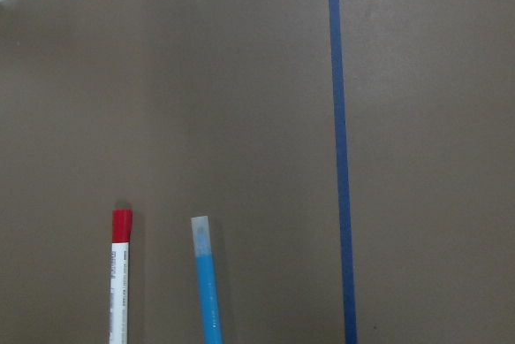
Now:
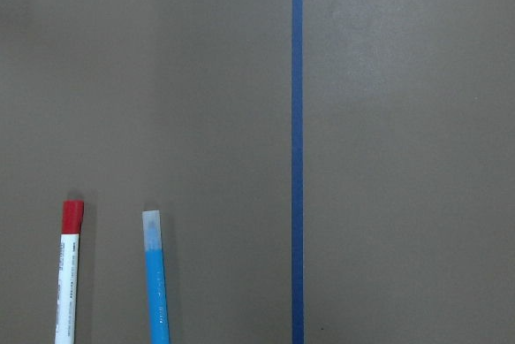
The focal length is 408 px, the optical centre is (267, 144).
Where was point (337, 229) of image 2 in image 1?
[385, 228]
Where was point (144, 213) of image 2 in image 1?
[193, 219]
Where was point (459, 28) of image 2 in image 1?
[497, 25]
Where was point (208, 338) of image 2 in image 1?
[261, 341]
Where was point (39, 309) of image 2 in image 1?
[91, 317]
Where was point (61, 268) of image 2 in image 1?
[113, 276]
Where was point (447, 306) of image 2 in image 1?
[502, 301]
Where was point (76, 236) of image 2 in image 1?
[126, 245]
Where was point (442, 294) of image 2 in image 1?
[495, 289]
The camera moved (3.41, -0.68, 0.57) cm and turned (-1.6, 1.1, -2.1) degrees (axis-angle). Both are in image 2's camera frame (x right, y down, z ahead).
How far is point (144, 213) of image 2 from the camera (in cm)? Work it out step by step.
Same point in image 1: (193, 219)
Lens distortion: small
Corrected for the turn = (193, 219) rotated by (1.6, -1.1, 2.1) degrees = (183, 205)
Disparity in x = 183 - 144 = 39 px
Pixels from centre = 183 - 267 = -84 px
Depth = (focal length * move right - pixels from centre * move ahead) / disparity = (408 * 3.41 - (-84) * 0.57) / 39 = (1391.28 - (-47.88)) / 39 = 1439.16 / 39 = 36.9 cm
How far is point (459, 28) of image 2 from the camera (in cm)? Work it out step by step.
Same point in image 1: (497, 25)
Lens distortion: small
Corrected for the turn = (497, 25) rotated by (1.6, -1.1, 2.1) degrees = (493, 22)
Disparity in x = 493 - 459 = 34 px
Pixels from centre = 493 - 267 = 226 px
Depth = (focal length * move right - pixels from centre * move ahead) / disparity = (408 * 3.41 - 226 * 0.57) / 34 = (1391.28 - 128.82) / 34 = 1262.46 / 34 = 37.1 cm
